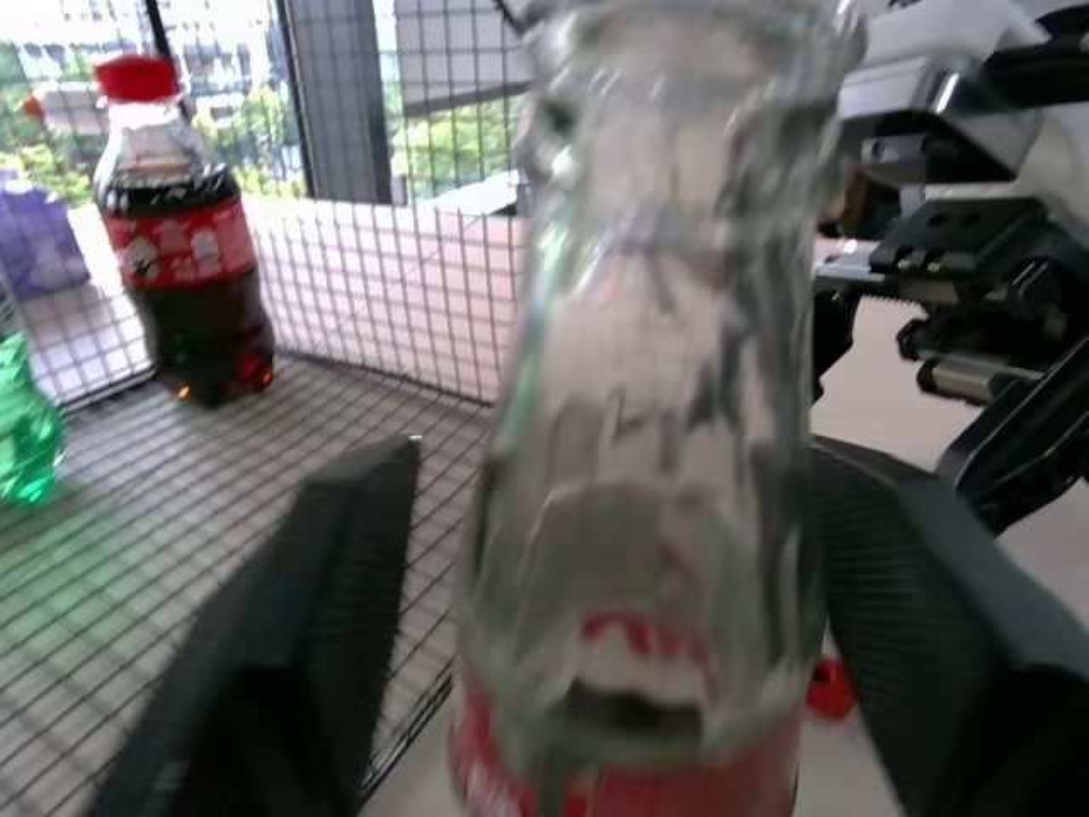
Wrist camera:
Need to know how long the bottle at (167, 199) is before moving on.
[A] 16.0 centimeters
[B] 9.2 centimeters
[A] 16.0 centimeters
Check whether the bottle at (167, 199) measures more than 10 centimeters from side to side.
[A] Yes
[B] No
[B] No
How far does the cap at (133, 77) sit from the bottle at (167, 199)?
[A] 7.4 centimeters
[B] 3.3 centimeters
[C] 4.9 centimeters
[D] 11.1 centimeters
[C] 4.9 centimeters
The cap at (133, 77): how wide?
1.8 centimeters.
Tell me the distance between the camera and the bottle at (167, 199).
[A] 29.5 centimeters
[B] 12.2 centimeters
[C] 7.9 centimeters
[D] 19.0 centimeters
[A] 29.5 centimeters
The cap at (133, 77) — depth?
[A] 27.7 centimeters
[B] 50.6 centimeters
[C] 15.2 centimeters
[A] 27.7 centimeters
